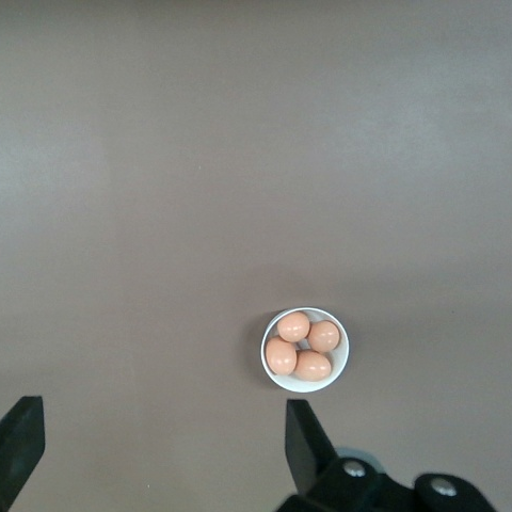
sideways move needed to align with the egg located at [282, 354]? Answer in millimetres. right by 128
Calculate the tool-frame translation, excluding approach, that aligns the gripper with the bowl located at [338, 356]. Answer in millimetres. right by 206 and down by 118
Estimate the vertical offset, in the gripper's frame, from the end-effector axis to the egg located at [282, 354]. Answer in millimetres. down by 112
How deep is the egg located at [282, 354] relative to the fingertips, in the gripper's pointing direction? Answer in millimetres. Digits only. 369
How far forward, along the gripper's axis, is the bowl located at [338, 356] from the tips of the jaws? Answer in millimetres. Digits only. 376
